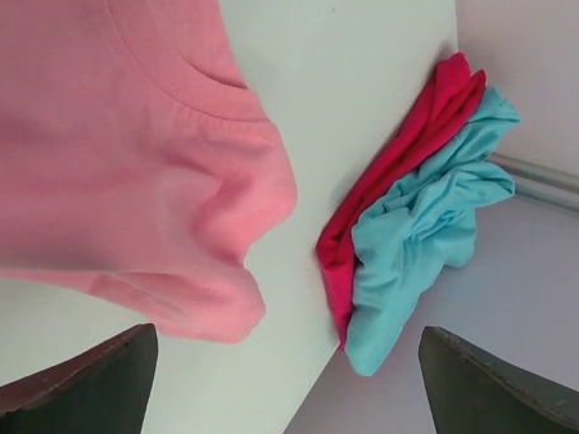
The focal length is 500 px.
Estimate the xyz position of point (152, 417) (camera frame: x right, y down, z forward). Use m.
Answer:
(-0.083, 0.121, 0.294)

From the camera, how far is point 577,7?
372 millimetres

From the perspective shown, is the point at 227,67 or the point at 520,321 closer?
the point at 227,67

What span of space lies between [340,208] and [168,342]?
0.543 ft

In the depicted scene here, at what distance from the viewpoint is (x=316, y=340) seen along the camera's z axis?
43.3 cm

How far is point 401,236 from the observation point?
370 millimetres

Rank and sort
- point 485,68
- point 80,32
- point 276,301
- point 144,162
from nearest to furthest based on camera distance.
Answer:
point 80,32 < point 144,162 < point 276,301 < point 485,68

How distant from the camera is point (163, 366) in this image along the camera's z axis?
0.940ft

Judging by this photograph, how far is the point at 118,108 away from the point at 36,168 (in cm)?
4.1

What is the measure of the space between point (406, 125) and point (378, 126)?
0.037 m

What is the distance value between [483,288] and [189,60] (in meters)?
0.399

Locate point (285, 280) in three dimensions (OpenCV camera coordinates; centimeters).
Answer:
(-0.3, 4.6, 35.9)

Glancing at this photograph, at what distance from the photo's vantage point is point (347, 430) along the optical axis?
1.571 ft

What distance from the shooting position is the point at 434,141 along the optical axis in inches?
16.02

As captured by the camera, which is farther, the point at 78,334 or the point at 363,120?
the point at 363,120

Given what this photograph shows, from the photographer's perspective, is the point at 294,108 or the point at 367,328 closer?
the point at 294,108

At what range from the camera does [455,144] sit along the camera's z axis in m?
0.416

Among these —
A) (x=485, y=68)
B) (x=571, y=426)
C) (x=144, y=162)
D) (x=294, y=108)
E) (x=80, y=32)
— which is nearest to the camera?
(x=571, y=426)

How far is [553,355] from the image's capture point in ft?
1.497

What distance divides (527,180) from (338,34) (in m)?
0.332

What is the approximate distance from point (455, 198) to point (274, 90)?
0.217m

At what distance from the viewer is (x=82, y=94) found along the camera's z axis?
7.71 inches

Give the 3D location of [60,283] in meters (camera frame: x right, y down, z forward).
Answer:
(-0.094, 0.027, 0.205)
